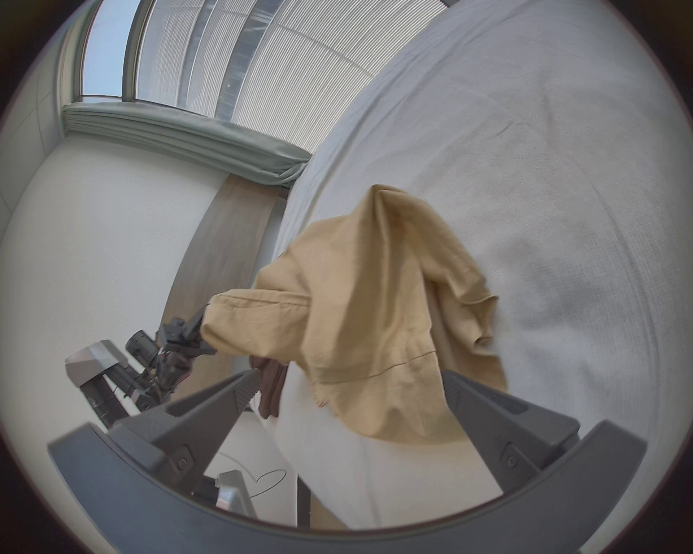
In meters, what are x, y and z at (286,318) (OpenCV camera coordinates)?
(-0.077, 0.052, 0.227)

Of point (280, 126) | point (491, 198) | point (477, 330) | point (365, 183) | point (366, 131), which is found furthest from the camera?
point (280, 126)

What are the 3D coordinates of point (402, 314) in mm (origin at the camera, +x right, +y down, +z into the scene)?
(36, 24, 116)

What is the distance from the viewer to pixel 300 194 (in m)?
0.89

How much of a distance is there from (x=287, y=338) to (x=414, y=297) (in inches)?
6.94

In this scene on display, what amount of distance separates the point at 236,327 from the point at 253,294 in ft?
0.17

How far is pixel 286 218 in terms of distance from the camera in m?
1.03

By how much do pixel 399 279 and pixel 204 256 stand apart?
1097 mm

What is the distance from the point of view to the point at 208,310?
228 millimetres

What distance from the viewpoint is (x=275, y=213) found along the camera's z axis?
4.036 ft

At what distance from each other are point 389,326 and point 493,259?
0.10 metres

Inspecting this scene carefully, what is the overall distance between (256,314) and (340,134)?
764 mm

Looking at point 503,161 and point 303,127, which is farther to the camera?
point 303,127

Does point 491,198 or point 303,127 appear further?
point 303,127

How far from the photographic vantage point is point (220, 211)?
0.98 meters

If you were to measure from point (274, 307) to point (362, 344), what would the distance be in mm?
157

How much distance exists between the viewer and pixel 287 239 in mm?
803

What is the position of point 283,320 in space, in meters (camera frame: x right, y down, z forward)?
(-0.080, 0.055, 0.227)

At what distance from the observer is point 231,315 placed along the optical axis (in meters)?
0.23

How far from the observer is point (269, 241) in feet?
3.73

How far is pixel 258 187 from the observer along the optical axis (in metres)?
1.18

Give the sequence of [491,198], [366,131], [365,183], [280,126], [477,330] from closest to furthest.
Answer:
[477,330], [491,198], [365,183], [366,131], [280,126]

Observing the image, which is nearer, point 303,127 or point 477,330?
point 477,330
